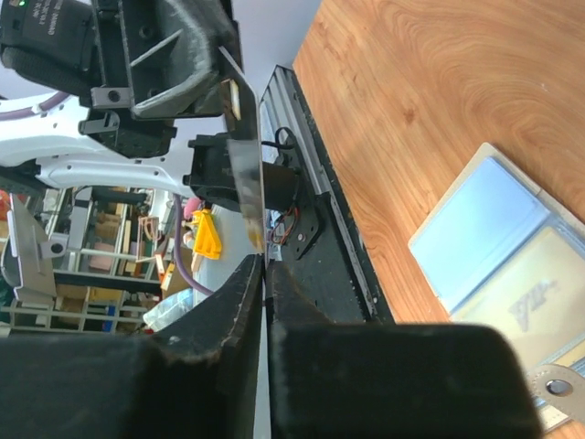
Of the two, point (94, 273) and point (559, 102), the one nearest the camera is point (559, 102).
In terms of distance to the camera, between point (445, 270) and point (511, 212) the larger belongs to point (445, 270).
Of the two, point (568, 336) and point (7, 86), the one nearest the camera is point (568, 336).
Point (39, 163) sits 46.1 centimeters from the camera.
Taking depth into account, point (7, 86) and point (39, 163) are 29.9 centimeters apart.
